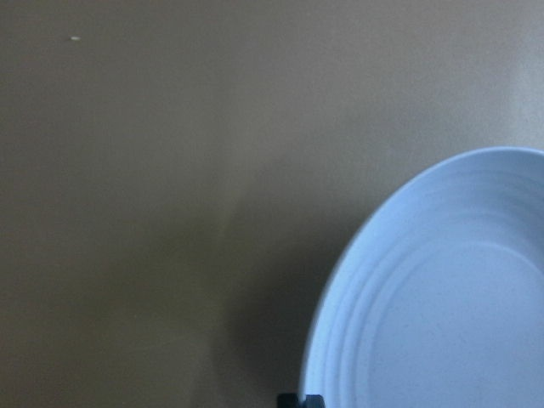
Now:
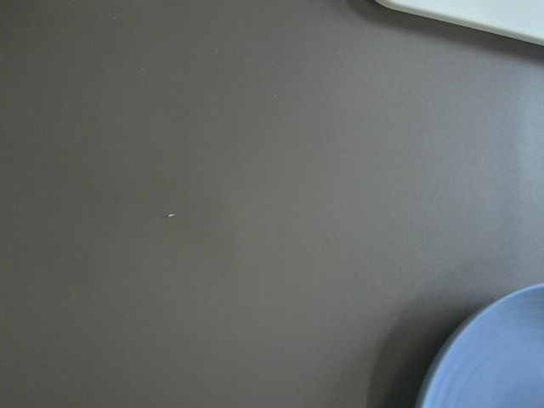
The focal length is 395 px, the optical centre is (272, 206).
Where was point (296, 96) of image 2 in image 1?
out of view
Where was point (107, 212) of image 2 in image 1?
[8, 33]
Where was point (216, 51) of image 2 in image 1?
out of view
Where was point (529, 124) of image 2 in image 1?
[531, 41]
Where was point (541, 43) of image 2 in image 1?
out of view
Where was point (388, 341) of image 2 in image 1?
hidden
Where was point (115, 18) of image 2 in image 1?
out of view
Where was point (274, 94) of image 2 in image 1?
out of view
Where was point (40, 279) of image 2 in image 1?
out of view
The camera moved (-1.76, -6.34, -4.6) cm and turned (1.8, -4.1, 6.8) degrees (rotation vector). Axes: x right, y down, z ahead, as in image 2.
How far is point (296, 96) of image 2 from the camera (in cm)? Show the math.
In image 1: out of view, so can't triangulate
Estimated depth: about 26.9 cm
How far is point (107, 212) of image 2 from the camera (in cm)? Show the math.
In image 1: (8, 33)
Lens distortion: small
Without the rotation = (8, 33) rotated by (-1.8, 4.1, -6.8) degrees = (33, 84)
Parallax in y = 84 - 212 = -128 px
Pixels from centre = 84 - 206 = -122 px
Depth = (focal length * move down - pixels from centre * move ahead) / parallax = (395 * (-6.34) - (-122) * (-4.6)) / (-128) = (-2504.3 - 561.2) / (-128) = -3065.5 / (-128) = 23.9 cm
